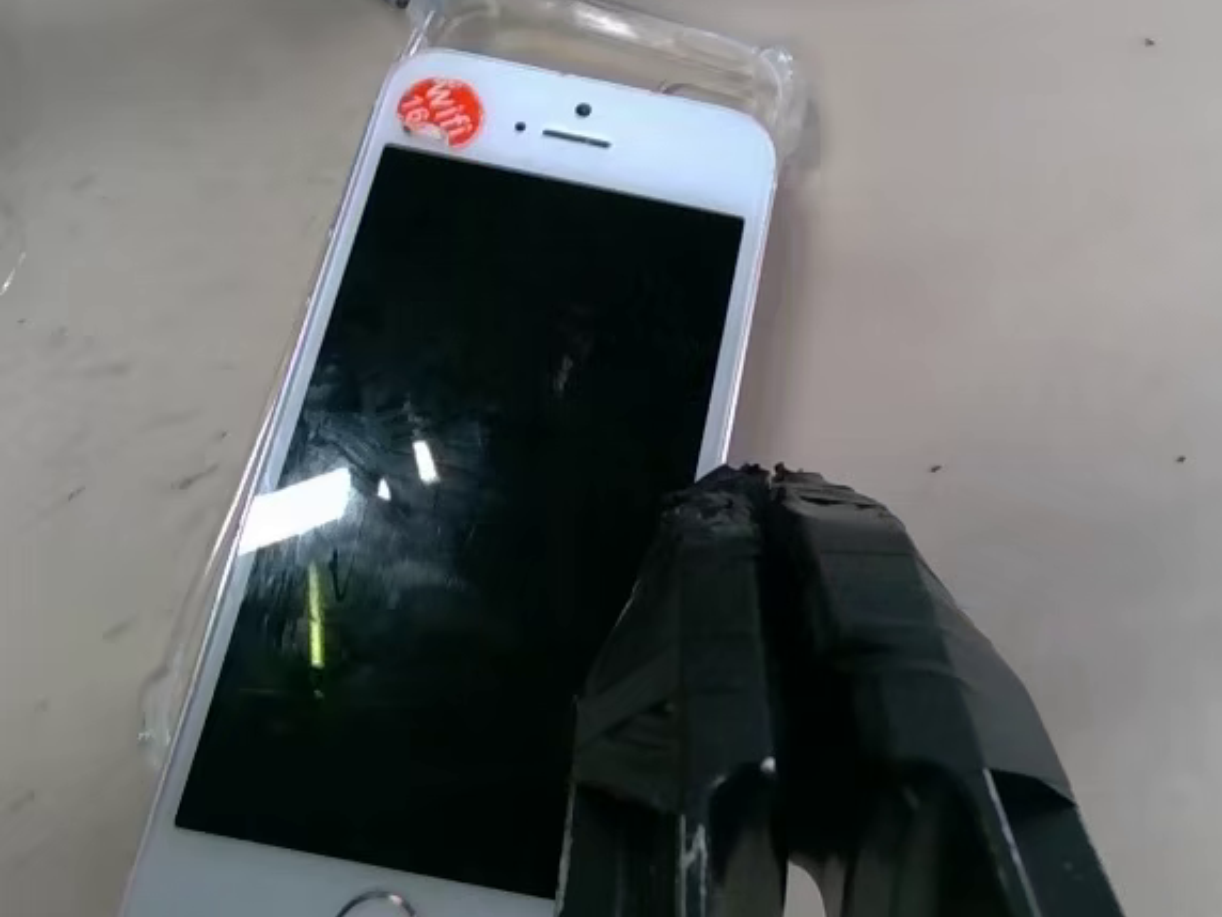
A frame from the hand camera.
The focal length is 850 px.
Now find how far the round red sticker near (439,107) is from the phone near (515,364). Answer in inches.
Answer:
about 1.5 in
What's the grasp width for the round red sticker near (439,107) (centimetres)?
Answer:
about 1.1 cm
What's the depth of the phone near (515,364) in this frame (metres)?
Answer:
about 0.108 m
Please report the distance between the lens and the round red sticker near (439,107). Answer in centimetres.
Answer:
about 11.5 cm
